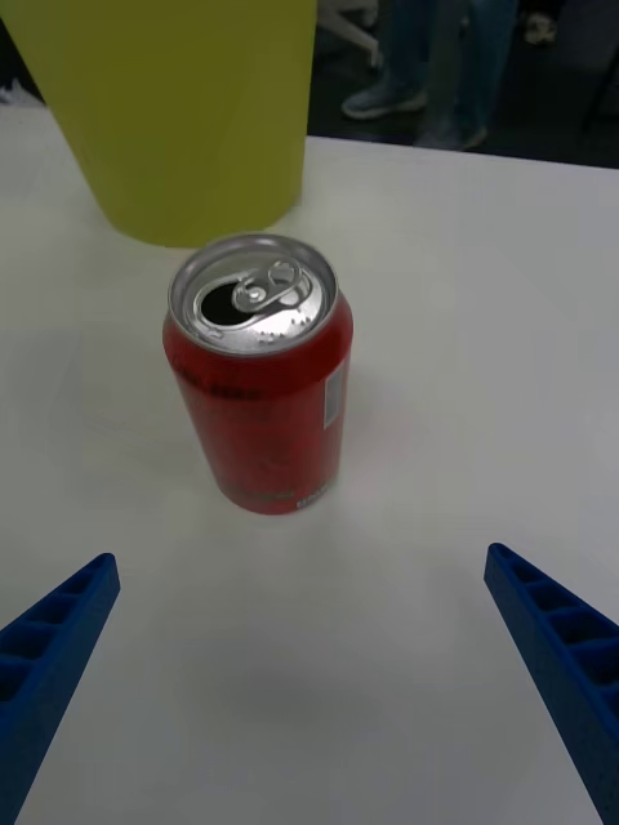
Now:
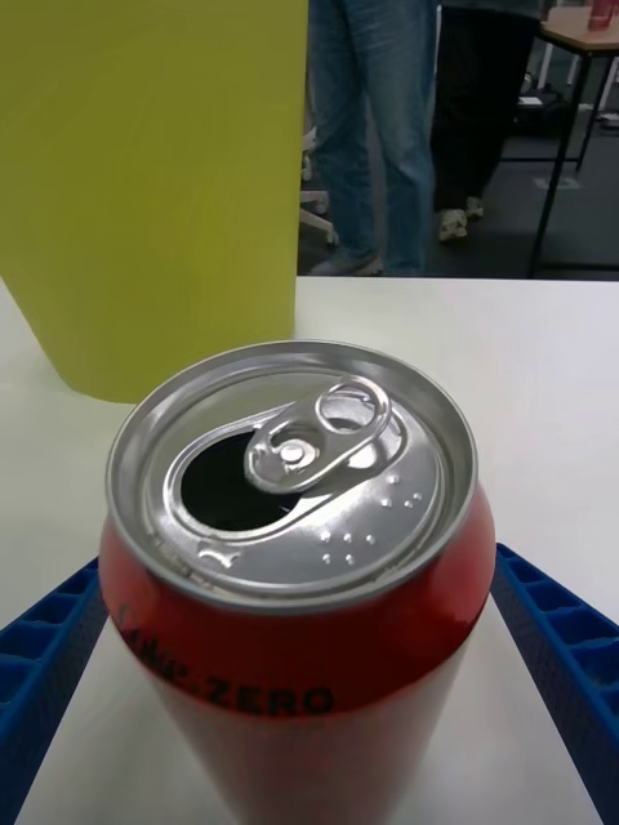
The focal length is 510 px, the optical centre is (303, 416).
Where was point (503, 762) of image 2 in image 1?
[382, 494]
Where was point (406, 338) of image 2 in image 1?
[394, 210]
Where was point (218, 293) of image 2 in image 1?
[237, 164]
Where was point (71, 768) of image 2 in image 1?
[134, 472]
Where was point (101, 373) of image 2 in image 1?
[142, 221]
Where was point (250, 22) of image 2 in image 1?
out of view
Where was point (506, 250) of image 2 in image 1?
[565, 94]
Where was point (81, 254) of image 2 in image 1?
[131, 127]
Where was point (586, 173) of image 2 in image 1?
out of view
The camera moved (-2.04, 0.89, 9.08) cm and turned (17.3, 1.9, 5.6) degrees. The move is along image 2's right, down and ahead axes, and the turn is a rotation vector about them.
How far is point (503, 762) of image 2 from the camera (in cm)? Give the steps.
In image 1: (382, 494)
Lens distortion: too large to triangulate
Depth ≈ 15.0 cm
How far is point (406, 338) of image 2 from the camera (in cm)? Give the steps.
In image 1: (394, 210)
Lens distortion: small
With the camera's turn undone = (394, 210) rotated by (-17.3, -1.9, -5.6) degrees = (359, 368)
Disparity in x = 359 − 406 = -47 px
Pixels from centre = 359 − 303 = 56 px
Depth = (focal length × move right − pixels from centre × move ahead) / disparity = (510 × (-2.04) − 56 × 9.08) / (-47) = (-1040.4 − 508.48) / (-47) = -1548.88 / (-47) = 33.0 cm
